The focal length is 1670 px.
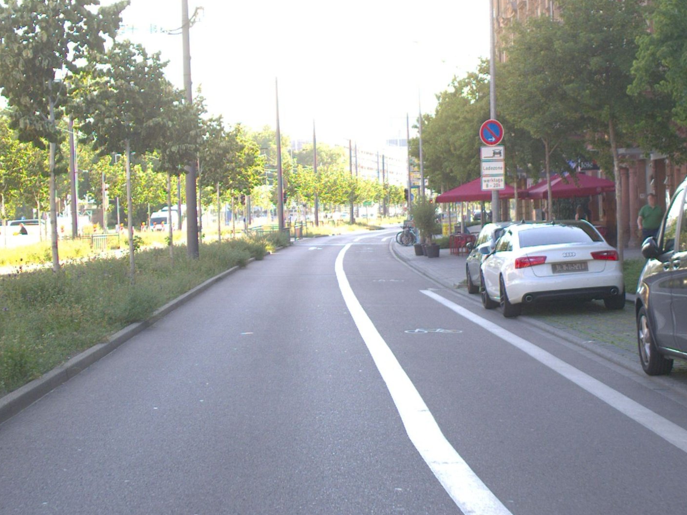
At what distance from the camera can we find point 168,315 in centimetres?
2378

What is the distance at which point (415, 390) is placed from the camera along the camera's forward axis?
14.3 meters

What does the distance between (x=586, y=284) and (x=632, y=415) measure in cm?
1275

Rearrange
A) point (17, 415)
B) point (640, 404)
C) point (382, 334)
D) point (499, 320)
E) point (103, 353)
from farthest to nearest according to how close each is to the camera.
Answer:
1. point (499, 320)
2. point (382, 334)
3. point (103, 353)
4. point (640, 404)
5. point (17, 415)

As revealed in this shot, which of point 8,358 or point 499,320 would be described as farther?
point 499,320

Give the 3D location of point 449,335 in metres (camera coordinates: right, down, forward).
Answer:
(1.29, 0.94, 20.26)

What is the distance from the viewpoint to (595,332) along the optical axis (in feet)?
66.1

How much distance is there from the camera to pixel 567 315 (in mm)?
23110

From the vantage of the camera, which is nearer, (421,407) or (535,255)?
(421,407)

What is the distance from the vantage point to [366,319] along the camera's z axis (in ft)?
77.1

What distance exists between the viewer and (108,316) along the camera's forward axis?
21770 mm

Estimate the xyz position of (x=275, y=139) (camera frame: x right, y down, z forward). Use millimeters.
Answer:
(-3051, -5222, 74478)

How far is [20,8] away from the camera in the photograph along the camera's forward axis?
23.2 meters

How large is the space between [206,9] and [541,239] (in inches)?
999

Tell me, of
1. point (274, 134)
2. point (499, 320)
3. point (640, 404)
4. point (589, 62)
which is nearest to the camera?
point (640, 404)

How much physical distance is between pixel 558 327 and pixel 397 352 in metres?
4.44

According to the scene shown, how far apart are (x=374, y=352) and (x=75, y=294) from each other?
5494mm

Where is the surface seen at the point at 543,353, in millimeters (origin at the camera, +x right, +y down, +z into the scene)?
(2129, 1016, 17777)

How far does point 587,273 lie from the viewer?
25.1 m

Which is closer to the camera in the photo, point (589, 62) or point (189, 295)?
point (189, 295)

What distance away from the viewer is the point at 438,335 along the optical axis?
66.7 ft

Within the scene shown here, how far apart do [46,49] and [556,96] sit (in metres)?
14.6

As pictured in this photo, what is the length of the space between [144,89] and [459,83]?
40.5 m
